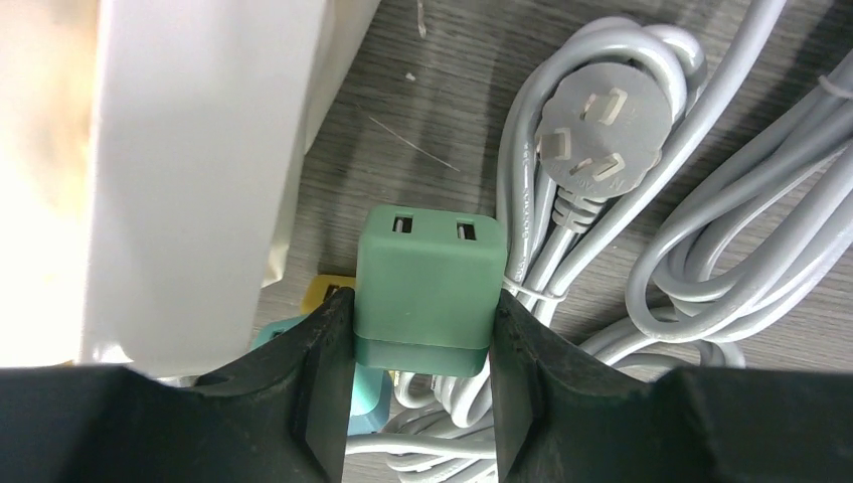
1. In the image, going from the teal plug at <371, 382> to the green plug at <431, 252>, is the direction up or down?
Up
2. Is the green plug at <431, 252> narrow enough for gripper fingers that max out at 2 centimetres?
No
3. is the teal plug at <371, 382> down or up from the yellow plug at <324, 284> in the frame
Down
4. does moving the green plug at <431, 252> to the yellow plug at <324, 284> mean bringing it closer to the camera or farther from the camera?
Farther
